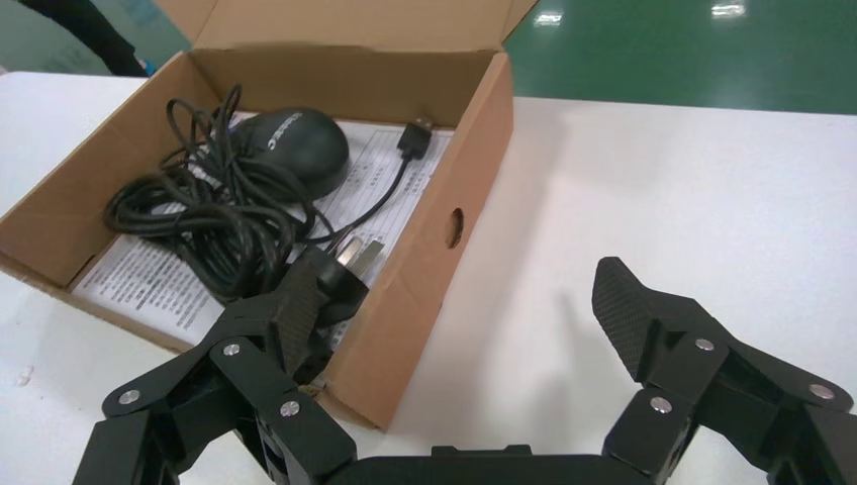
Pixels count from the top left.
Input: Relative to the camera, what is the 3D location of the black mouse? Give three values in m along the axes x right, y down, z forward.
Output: (-0.072, -0.058, 0.230)
